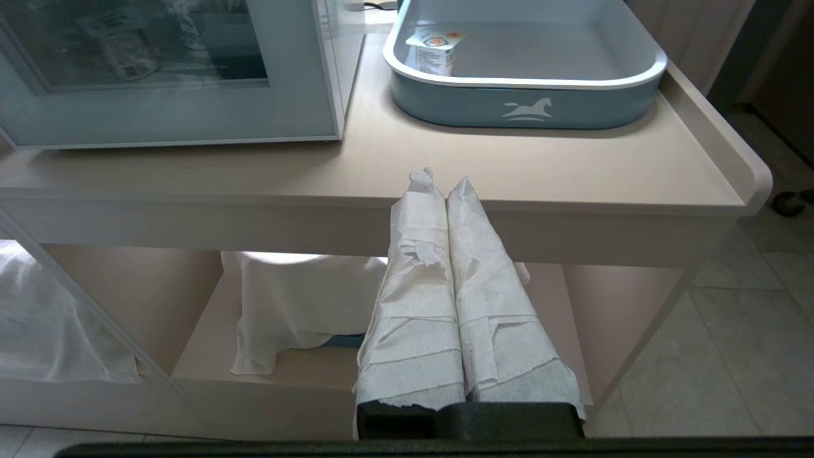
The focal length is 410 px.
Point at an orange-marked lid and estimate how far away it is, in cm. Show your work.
Position in the image: (435, 50)
Endpoints: (410, 37), (458, 41)
Span in pixels = √((458 - 410)² + (41 - 37)²) = 48 px
Actual span ≈ 6.2 cm
Distance from the camera = focal length × actual span / span in pixels = 410 × 6.2 / 48 = 53.0 cm
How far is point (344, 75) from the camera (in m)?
0.49
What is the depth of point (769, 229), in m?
1.53
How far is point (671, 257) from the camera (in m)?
0.45
